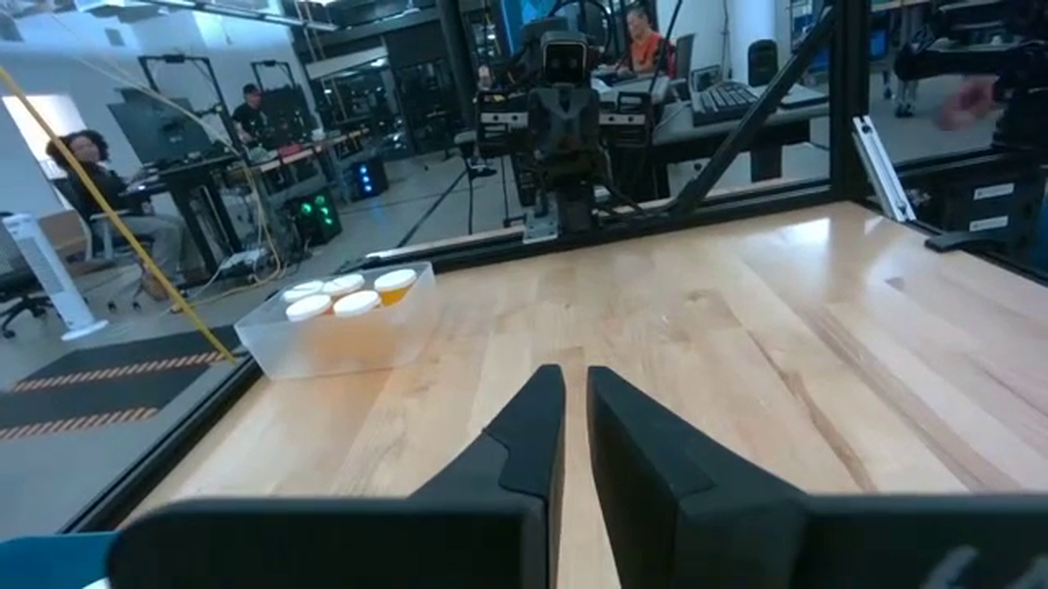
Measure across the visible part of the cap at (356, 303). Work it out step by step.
Actual size ≈ 4.4 cm
Edge pixels: (334, 311), (379, 296)
Size in the image = √((379 − 334)² + (311 − 296)²) = 47 px
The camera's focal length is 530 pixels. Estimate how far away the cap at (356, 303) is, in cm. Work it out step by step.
Distance from the camera = focal length × actual size / size in the image = 530 × 4.4 / 47 = 49.6 cm
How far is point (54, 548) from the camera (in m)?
0.273
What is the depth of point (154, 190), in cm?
352.5
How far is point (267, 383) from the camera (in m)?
0.545
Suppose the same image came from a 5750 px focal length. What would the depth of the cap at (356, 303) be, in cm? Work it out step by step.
Distance from the camera = focal length × actual size / size in the image = 5750 × 4.4 / 47 = 538.3 cm
